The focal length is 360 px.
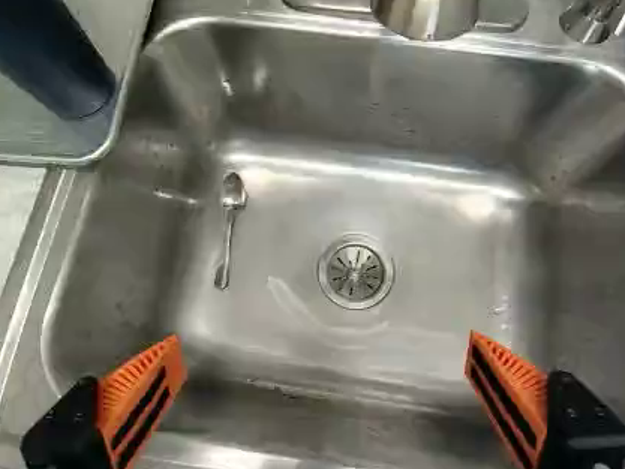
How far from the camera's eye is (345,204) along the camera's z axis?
21.87 inches

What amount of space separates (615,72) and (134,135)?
49.5cm

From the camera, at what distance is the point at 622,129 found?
38.0 centimetres

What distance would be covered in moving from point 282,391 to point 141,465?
219 millimetres

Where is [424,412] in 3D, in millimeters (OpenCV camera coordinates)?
(142, 227, 435)

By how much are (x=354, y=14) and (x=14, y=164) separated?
36.3 cm

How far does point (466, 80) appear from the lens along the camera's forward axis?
0.416m

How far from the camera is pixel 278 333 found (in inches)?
19.74

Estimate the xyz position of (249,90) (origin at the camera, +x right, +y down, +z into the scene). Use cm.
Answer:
(-8.1, -18.4, 48.0)

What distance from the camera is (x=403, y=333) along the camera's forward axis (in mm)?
496

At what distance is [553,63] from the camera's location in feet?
1.244

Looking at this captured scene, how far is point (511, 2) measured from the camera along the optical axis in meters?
0.388

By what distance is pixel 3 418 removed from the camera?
276 millimetres

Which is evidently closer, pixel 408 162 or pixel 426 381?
pixel 426 381

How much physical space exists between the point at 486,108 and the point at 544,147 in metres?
0.102

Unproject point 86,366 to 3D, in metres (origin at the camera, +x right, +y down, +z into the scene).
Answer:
(-0.205, 0.120, 0.320)

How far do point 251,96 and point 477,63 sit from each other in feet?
0.903

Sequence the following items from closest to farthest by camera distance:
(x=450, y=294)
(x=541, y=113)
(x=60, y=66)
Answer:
(x=60, y=66), (x=541, y=113), (x=450, y=294)

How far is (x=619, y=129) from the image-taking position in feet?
1.255

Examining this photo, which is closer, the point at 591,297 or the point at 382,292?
the point at 591,297

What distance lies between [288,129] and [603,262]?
43.1 centimetres

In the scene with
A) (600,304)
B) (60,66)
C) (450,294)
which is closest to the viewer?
(60,66)

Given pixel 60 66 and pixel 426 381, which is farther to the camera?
pixel 426 381
